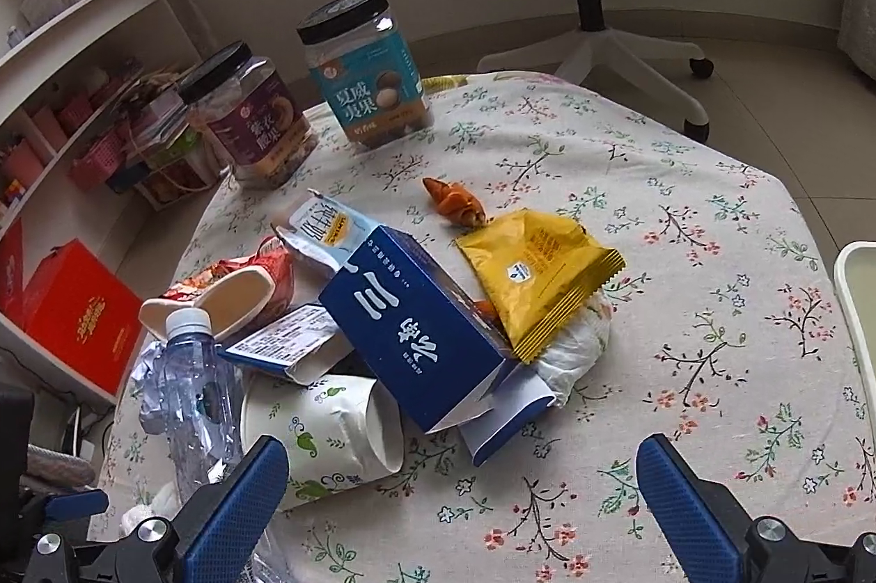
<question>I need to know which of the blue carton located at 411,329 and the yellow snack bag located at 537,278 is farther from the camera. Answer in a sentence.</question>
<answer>Checking the blue carton located at 411,329 against the yellow snack bag located at 537,278, the farther from the camera turns out to be the yellow snack bag.</answer>
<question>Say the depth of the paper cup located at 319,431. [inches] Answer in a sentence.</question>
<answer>Judging by eye, the paper cup located at 319,431 is 8.0 in from the camera.</answer>
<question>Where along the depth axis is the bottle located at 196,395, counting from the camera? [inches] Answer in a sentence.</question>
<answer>Measured from the camera, the bottle located at 196,395 is 8.2 in away.</answer>
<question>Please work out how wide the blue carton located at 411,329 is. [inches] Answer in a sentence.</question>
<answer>Edge to edge, the blue carton located at 411,329 spans 2.3 in.</answer>
